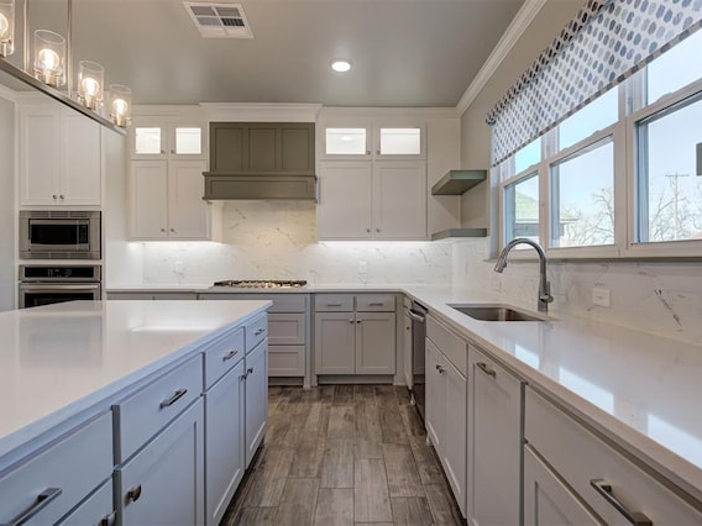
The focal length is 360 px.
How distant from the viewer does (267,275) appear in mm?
4036

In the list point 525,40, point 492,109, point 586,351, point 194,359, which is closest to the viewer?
point 586,351

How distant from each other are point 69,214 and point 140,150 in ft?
2.96

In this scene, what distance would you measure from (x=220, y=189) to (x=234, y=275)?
0.98 m

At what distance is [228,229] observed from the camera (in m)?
4.03

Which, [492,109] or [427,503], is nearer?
[427,503]

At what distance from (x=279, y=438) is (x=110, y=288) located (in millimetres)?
2276

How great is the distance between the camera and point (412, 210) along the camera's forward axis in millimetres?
3702

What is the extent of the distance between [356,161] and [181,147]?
183cm

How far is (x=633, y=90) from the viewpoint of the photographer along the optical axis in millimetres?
1377

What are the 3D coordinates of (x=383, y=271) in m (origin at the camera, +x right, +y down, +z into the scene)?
(0.36, 0.09, 3.99)

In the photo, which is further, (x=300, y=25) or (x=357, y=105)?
(x=357, y=105)

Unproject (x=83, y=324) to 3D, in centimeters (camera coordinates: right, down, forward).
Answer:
(-105, 24, 145)

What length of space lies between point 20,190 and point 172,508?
371cm

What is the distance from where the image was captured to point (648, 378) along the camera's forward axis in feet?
2.63

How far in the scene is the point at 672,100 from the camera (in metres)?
1.18

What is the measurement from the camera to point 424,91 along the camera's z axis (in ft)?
10.9

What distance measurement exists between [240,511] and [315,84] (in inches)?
123

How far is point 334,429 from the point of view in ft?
8.46

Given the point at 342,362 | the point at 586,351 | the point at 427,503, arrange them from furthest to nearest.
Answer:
the point at 342,362, the point at 427,503, the point at 586,351

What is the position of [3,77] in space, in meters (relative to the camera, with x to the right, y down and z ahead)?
(-2.96, -1.58, 3.14)

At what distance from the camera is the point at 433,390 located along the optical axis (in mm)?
2162

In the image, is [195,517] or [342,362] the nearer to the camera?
[195,517]
